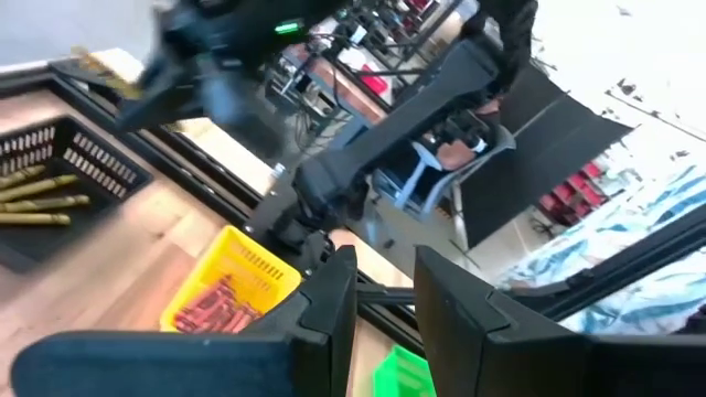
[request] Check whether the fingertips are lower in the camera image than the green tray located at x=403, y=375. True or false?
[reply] False
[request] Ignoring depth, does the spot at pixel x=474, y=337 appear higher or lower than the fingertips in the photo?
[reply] Lower
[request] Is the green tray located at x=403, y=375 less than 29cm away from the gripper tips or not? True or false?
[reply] False
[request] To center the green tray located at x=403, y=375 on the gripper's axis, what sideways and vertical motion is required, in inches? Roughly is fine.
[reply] right: 2; down: 13
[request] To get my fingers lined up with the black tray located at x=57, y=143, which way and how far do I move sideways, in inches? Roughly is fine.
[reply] left: 13
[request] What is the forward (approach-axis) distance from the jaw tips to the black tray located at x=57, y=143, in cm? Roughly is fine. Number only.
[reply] 29
